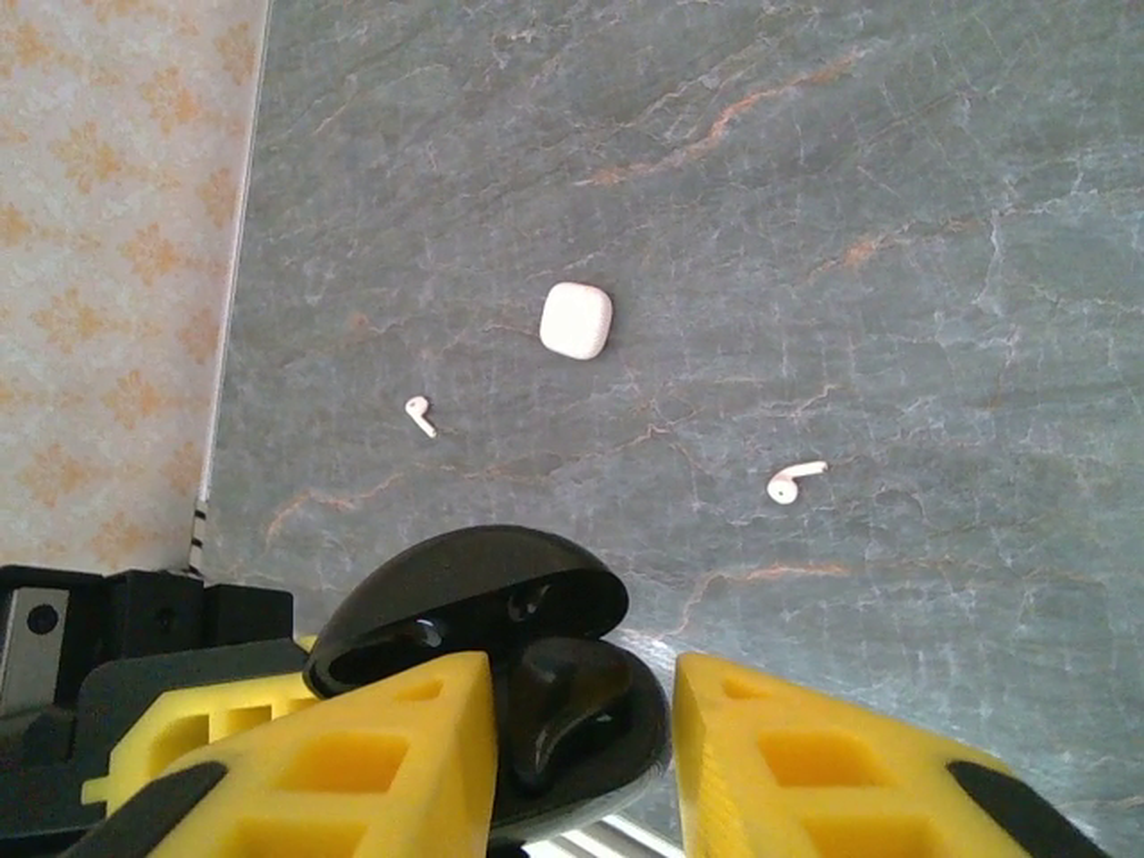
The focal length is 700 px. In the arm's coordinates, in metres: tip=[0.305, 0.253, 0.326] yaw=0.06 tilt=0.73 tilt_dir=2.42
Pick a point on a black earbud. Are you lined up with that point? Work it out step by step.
Black earbud: pixel (576, 701)
Spot straight below the gripper: (582, 686)
Offset right in the picture: about 0.000 m
Offset up in the picture: about -0.002 m
Picture right, in the arm's axes = (cos(yaw), sin(yaw)) = (cos(0.06), sin(0.06)) = (0.998, 0.060)
Picture up, in the arm's axes = (-sin(yaw), cos(yaw)) = (-0.060, 0.998)
Move = offset right * picture right + offset up * picture up = 0.000 * (0.998, 0.060) + (-0.002) * (-0.060, 0.998) = (0.000, -0.002) m
Goal = tip + move = (0.305, 0.253) + (0.000, -0.002) = (0.305, 0.251) m
Distance to move = sqrt(0.000^2 + (-0.002)^2) = 0.002 m
Lined up (within 0.02 m)? 0.002 < 0.02, so yes
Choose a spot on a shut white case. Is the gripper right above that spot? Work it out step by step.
Shut white case: pixel (576, 319)
Spot straight below the gripper: (582, 686)
Offset right in the picture: about -0.181 m
Offset up in the picture: about 0.109 m
Picture right, in the arm's axes = (cos(yaw), sin(yaw)) = (cos(0.06), sin(0.06)) = (0.998, 0.060)
Picture up, in the arm's axes = (-sin(yaw), cos(yaw)) = (-0.060, 0.998)
Move = offset right * picture right + offset up * picture up = -0.181 * (0.998, 0.060) + 0.109 * (-0.060, 0.998) = (-0.187, 0.098) m
Goal = tip + move = (0.305, 0.253) + (-0.187, 0.098) = (0.118, 0.351) m
Distance to move = sqrt((-0.187)^2 + 0.098^2) = 0.211 m
Lined up (within 0.02 m)? 0.211 >= 0.02, so no
